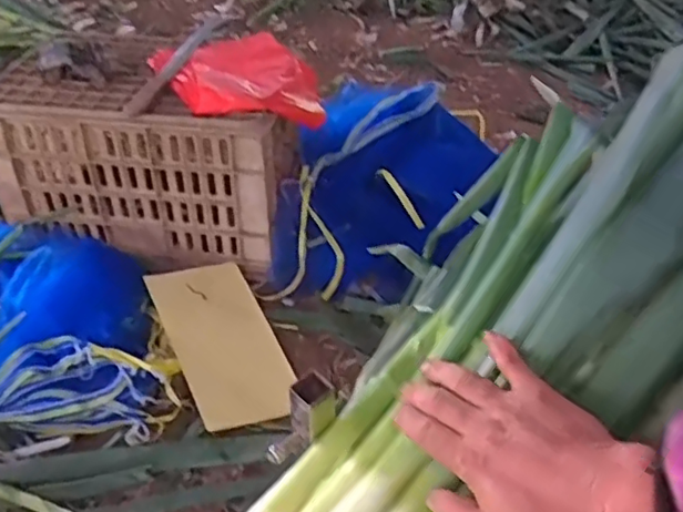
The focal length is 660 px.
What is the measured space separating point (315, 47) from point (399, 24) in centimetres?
36.8

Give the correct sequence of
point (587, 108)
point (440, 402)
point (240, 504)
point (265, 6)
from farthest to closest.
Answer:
1. point (265, 6)
2. point (587, 108)
3. point (240, 504)
4. point (440, 402)

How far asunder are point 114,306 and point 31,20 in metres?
1.152

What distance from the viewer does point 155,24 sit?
81.98 inches

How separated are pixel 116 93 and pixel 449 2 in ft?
4.477

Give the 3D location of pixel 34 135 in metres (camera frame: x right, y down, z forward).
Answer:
(-0.485, -0.190, 1.042)

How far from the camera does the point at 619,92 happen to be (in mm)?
1767

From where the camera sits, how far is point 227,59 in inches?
44.74

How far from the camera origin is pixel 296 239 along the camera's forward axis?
1.121 meters

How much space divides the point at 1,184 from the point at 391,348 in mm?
840

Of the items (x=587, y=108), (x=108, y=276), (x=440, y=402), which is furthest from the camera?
(x=587, y=108)

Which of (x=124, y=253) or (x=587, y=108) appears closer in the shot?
(x=124, y=253)

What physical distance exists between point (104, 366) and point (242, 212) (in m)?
0.331

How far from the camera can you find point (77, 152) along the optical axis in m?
1.049

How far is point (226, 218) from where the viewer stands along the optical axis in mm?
1107

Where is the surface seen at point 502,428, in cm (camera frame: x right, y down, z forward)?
(10.0, 10.7, 40.7)

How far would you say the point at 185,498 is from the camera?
2.870 ft

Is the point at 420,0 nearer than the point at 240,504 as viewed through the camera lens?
No

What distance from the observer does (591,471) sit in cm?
37.2

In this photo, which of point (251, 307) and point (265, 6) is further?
point (265, 6)

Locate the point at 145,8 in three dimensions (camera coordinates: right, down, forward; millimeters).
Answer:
(-647, -819, 2177)

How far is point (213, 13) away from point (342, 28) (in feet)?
1.492

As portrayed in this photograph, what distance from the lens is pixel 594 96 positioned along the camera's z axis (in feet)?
6.002
